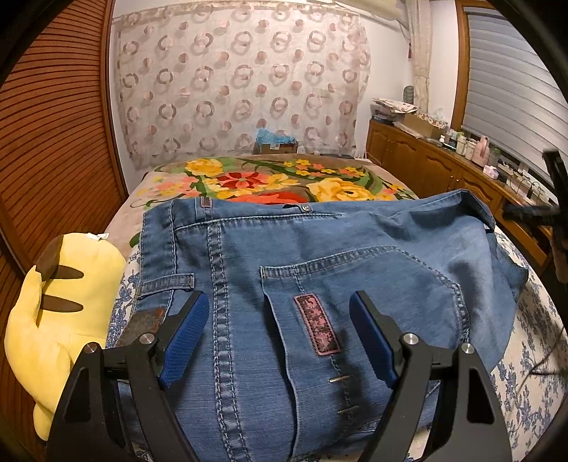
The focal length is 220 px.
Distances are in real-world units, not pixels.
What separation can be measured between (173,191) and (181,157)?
1.059 metres

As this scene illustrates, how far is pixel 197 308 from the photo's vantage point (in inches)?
3.90

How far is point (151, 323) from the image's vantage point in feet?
0.409

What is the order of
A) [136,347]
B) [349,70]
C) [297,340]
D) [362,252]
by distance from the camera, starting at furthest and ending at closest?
[349,70] > [362,252] > [297,340] > [136,347]

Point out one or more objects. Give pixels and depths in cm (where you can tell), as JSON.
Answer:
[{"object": "wooden cabinet", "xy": [426, 167], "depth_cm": 128.8}, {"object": "bright floral blanket", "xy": [249, 181], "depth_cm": 93.2}, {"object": "yellow plush toy", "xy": [60, 295]}, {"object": "blue-flowered white sheet", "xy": [525, 341]}]

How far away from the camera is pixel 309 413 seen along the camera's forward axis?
0.081 m

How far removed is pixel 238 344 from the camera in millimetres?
114

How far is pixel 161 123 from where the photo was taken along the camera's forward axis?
1406 millimetres

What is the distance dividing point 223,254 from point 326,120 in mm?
1906

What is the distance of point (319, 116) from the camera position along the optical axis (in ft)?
5.456

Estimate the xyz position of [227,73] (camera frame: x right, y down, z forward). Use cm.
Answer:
(-39.4, -127.2, 130.5)

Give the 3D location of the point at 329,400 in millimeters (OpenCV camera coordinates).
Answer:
(26, 81, 87)

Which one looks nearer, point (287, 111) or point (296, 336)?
point (296, 336)

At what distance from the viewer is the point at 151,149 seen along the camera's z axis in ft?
4.955

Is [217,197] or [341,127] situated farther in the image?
[341,127]

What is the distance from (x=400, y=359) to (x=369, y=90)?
222.5 centimetres

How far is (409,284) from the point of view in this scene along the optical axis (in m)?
0.139

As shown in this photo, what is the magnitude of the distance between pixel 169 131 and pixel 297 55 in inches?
47.72
